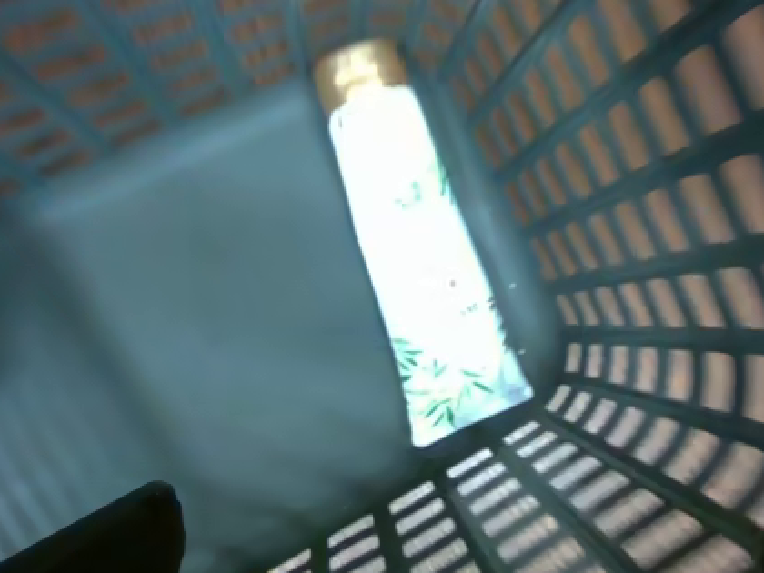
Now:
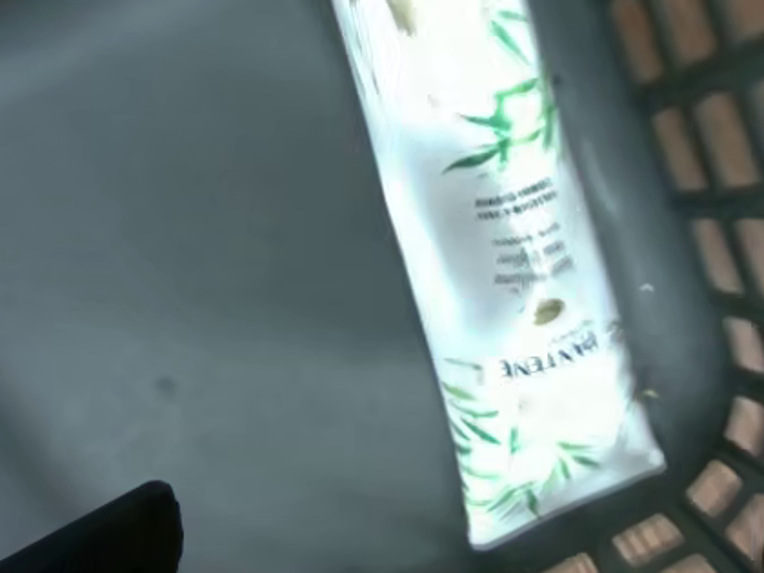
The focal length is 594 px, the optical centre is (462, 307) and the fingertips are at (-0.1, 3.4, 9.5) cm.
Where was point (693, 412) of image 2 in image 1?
[546, 358]
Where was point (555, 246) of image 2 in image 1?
[451, 250]
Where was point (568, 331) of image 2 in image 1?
[461, 297]
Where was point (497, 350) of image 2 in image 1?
[422, 309]
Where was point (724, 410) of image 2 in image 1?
[563, 353]
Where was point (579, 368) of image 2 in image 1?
[470, 320]
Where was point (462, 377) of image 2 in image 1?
[402, 331]
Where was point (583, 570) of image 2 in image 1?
[487, 458]
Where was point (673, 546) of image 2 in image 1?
[544, 437]
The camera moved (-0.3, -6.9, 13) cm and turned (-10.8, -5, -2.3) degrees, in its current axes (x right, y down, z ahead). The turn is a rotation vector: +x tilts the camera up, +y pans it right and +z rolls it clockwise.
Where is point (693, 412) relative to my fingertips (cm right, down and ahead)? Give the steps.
Match in image 1: (546, 358)
Lens distortion: small
Corrected for the turn = (546, 358) rotated by (10.8, 5, 2.3) degrees = (600, 250)
Parallax in y = 250 - 412 = -162 px
Pixels from centre = 250 - 307 = -57 px
Depth = (focal length * move down - pixels from centre * move ahead) / parallax = (594 * (-6.9) - (-57) * 13) / (-162) = (-4098.6 - (-741)) / (-162) = -3357.6 / (-162) = 20.7 cm
Right of the camera = (x - centre x) * depth / focal length = (693 - 462) * 20.7 / 594 = 8.0 cm
Down from the camera = (y - centre y) * depth / focal length = (412 - 307) * 20.7 / 594 = 3.7 cm
From the fingertips = (right, down, depth) - fingertips = (8.0, 3.7, 20.7) - (-0.1, 3.4, 9.5) = (8.1, 0.3, 11.2) cm
Between the fingers? no
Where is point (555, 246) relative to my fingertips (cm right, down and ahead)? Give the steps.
Match in image 1: (451, 250)
Lens distortion: small
Corrected for the turn = (451, 250) rotated by (10.8, 5, 2.3) degrees = (508, 134)
Parallax in y = 134 - 246 = -112 px
Pixels from centre = 134 - 307 = -173 px
Depth = (focal length * move down - pixels from centre * move ahead) / parallax = (594 * (-6.9) - (-173) * 13) / (-112) = (-4098.6 - (-2249)) / (-112) = -1849.6 / (-112) = 16.5 cm
Right of the camera = (x - centre x) * depth / focal length = (555 - 462) * 16.5 / 594 = 2.6 cm
Down from the camera = (y - centre y) * depth / focal length = (246 - 307) * 16.5 / 594 = -1.7 cm
From the fingertips = (right, down, depth) - fingertips = (2.6, -1.7, 16.5) - (-0.1, 3.4, 9.5) = (2.7, -5.1, 7.0) cm
Between the fingers? no
